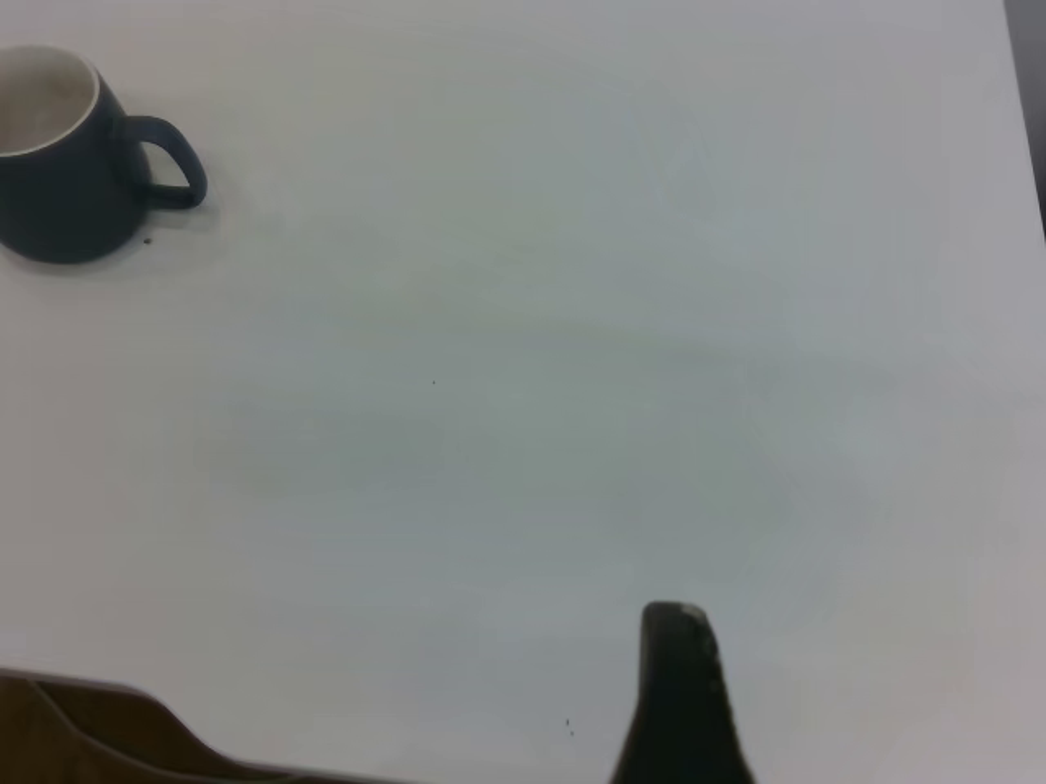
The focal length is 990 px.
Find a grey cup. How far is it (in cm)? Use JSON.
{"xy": [58, 155], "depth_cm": 49.4}
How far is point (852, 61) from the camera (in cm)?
65.5
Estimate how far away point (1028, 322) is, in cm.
55.7
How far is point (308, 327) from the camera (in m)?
0.547
